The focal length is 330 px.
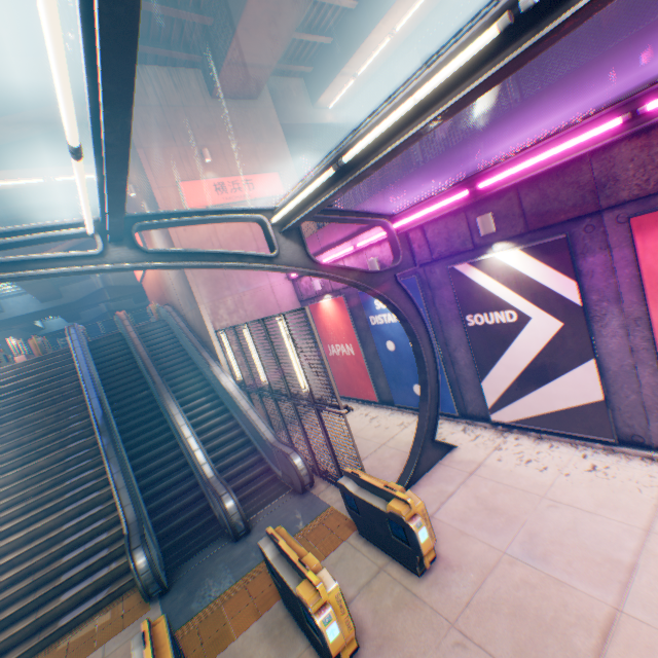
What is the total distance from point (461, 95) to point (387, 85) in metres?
34.1

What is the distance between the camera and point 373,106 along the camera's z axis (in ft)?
62.8

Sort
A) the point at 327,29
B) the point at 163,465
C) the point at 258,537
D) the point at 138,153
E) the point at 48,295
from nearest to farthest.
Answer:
1. the point at 258,537
2. the point at 163,465
3. the point at 138,153
4. the point at 327,29
5. the point at 48,295

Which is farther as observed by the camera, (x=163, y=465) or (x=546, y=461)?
(x=163, y=465)

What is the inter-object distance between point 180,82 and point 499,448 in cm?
1688

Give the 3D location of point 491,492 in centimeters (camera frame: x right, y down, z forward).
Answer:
(338, 340, 682)

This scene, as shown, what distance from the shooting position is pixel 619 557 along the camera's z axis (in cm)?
484

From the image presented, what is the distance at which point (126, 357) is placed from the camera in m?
14.4

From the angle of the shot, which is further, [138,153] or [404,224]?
[138,153]

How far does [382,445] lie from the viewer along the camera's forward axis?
10.0m

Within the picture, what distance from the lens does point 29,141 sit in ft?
38.5

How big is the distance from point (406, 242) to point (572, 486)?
245 inches

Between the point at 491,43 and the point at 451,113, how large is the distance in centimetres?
60

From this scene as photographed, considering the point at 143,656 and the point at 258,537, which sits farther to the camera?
the point at 258,537

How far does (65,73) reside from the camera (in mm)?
2037

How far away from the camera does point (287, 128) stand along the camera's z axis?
1622 centimetres

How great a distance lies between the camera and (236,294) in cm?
1359

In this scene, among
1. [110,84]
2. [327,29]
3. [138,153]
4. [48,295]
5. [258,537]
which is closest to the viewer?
[110,84]

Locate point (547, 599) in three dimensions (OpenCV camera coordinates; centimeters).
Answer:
(307, 381, 462)

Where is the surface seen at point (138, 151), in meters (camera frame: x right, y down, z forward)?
(-6.95, -6.46, 11.99)

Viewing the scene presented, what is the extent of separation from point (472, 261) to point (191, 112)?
12532 millimetres

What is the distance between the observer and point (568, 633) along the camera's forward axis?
418cm

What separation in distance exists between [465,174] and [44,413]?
1482 cm
